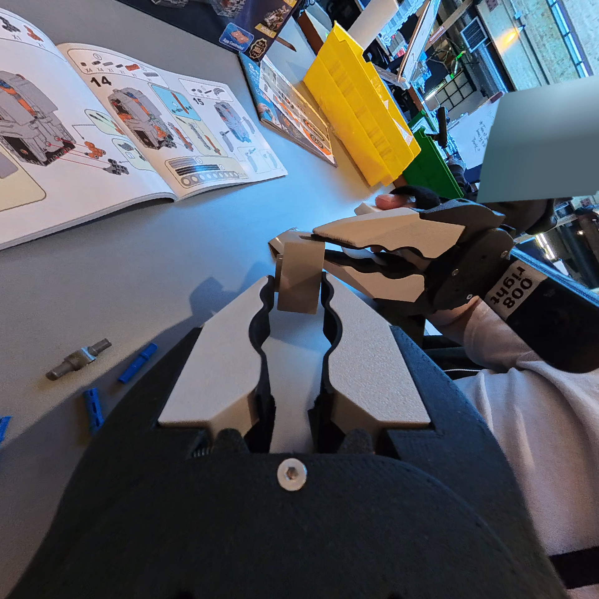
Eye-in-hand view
**Question:** Which object, the spot at column 122, row 290 or the spot at column 231, row 386, has more distance to the camera?
A: the spot at column 231, row 386 B: the spot at column 122, row 290
**Answer:** B

**Question:** need distance the spot at column 2, row 302 to the spot at column 62, row 45
A: 7.6 inches B: 4.9 inches C: 3.1 inches
**Answer:** A

**Question:** I'm trying to figure out if the spot at column 2, row 302 or the spot at column 62, row 45 is closer to the camera. Which?
A: the spot at column 2, row 302 B: the spot at column 62, row 45
**Answer:** A

